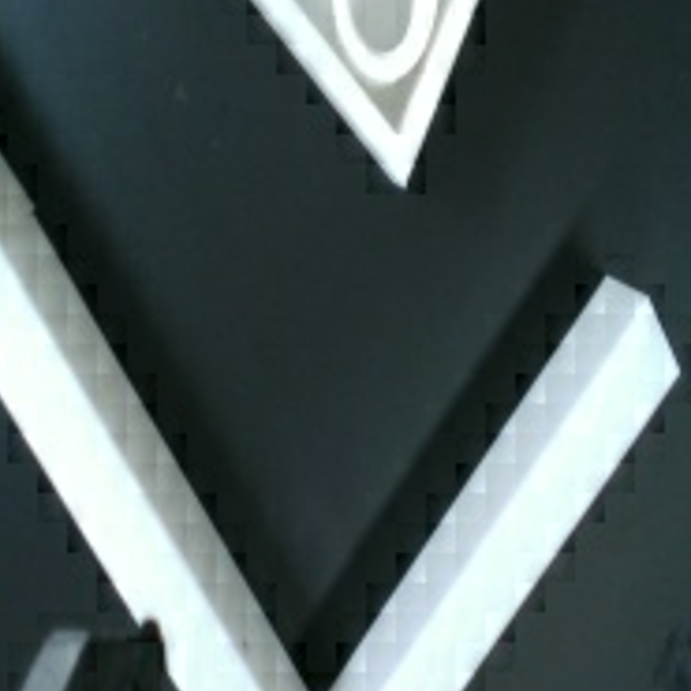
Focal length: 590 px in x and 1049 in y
How far is the surface at (670, 476) away from the surface at (252, 685)? Tell me briefly.
Roughly 6.8 inches in a straight line.
what is distance of the panel at pixel (334, 69) to the camera
Tell me briefly.
Somewhere near 7.3 inches.
distance from camera to the surface at (330, 65)? Tell me briefly.
7.3 inches.
How far is the surface at (636, 360) from where the picture was taken? Tell me briefly.
About 7.8 inches from the camera.
How distant is the surface at (57, 296) from the surface at (222, 46)? Answer in a sentence.
The distance is about 2.9 inches.
the depth at the surface at (252, 685)? Tell me briefly.
Approximately 8.2 inches.
Give me the range from the camera to the surface at (57, 296). Tell me briefly.
Close to 8.1 inches.
Looking at this photo, what's the depth of the surface at (222, 46)? Answer in a sentence.
I'd estimate 8.3 inches.
